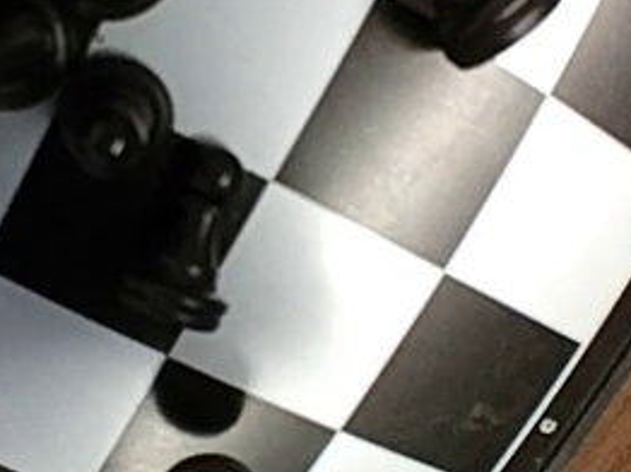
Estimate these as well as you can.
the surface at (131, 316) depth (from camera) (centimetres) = 11.9
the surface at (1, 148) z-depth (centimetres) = 10.7
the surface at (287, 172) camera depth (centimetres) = 11.6
